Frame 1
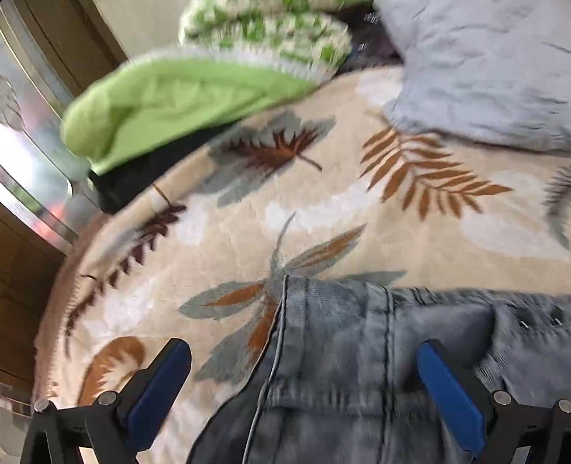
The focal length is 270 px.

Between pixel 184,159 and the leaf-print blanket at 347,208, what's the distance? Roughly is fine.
20 cm

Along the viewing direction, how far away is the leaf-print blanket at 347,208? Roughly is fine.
22 cm

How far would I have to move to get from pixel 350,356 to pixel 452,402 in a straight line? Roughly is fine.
8 cm

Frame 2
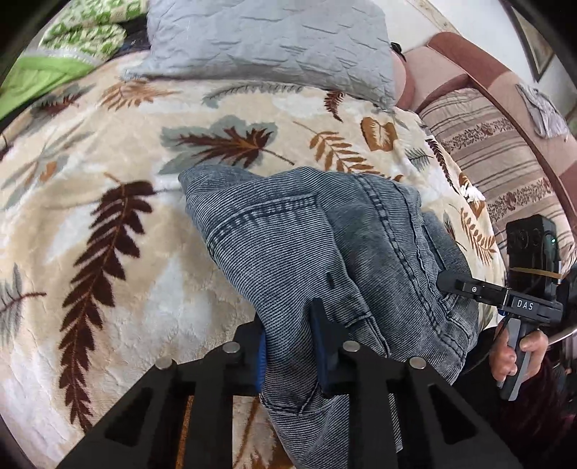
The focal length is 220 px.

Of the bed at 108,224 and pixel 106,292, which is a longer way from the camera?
The bed at 108,224

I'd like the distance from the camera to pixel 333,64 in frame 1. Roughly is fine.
31 cm

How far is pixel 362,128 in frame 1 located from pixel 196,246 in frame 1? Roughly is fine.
22 cm

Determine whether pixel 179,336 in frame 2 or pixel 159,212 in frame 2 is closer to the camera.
Pixel 179,336 in frame 2

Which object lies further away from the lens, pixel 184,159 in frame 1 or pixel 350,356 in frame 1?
Pixel 184,159 in frame 1

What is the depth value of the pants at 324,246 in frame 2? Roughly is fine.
14 cm

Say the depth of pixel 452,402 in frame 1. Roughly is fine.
7 cm

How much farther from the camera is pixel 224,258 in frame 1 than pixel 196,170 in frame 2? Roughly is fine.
8 cm

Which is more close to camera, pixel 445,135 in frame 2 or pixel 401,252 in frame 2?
Pixel 401,252 in frame 2

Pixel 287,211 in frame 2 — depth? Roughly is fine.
14 cm

